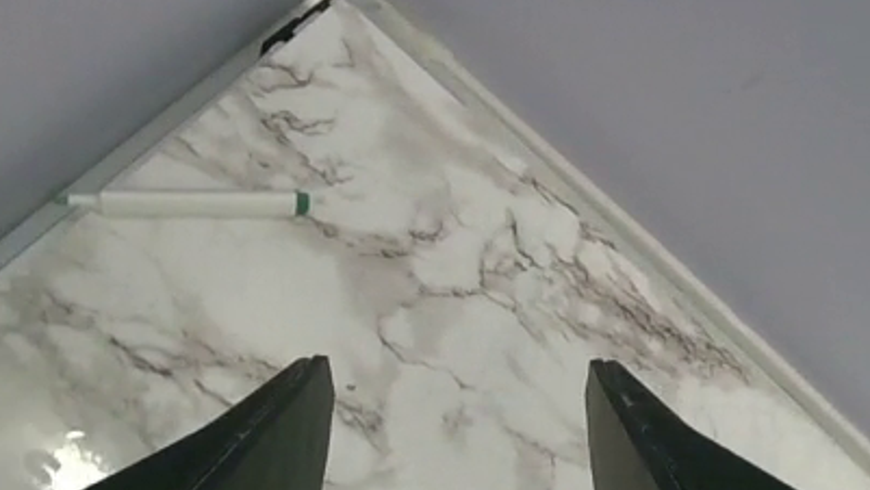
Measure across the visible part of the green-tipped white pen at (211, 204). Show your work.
Real size: about 10.7 cm
Opposite edges: (68, 204), (309, 204)
Apparent size = 309 - 68 = 241 px
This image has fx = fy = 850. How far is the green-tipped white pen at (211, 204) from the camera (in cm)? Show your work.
Distance from the camera = focal length * real size / apparent size = 850 * 10.7 / 241 = 37.7 cm
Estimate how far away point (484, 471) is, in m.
0.412
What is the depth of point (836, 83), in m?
0.346
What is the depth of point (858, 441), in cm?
49.8
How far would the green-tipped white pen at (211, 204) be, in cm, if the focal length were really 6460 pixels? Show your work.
Distance from the camera = focal length * real size / apparent size = 6460 * 10.7 / 241 = 286.8 cm
